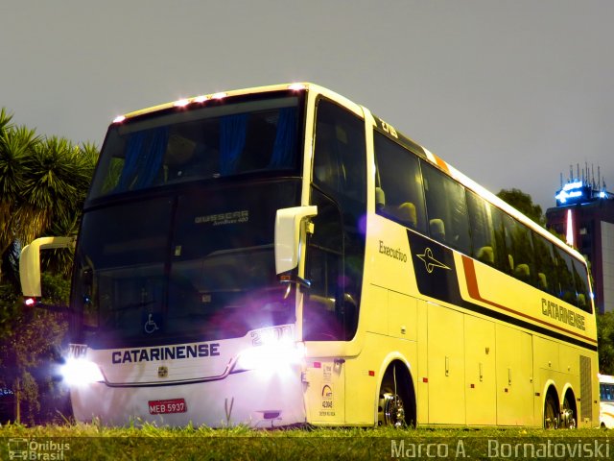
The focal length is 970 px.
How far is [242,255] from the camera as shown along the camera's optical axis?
33.9 ft

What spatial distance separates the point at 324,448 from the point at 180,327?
3728 mm

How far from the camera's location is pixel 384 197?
486 inches

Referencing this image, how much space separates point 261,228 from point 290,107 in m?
1.59

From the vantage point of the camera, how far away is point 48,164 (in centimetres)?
2523

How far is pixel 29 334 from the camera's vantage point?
88.0ft

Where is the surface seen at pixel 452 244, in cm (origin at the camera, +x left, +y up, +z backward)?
(-219, -21, -1464)

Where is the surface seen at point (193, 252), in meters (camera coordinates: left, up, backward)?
(1.23, -0.23, -10.55)

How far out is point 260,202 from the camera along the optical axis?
34.4 ft

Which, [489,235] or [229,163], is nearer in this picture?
[229,163]

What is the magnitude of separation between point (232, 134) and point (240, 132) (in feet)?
0.33

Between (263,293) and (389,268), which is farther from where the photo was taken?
(389,268)

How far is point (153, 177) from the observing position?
11.4 meters

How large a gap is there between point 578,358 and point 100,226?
1387 centimetres

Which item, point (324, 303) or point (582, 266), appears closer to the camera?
point (324, 303)

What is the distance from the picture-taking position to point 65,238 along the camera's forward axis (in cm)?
1177

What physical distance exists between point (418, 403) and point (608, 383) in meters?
24.2

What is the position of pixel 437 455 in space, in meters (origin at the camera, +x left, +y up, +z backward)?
(-0.99, -1.70, -7.34)

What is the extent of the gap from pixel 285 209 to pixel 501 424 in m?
8.00

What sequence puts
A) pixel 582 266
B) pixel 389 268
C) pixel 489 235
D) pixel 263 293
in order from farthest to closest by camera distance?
1. pixel 582 266
2. pixel 489 235
3. pixel 389 268
4. pixel 263 293

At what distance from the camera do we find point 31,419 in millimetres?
25672

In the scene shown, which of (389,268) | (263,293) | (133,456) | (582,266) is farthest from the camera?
(582,266)

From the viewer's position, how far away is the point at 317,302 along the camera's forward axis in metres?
10.5
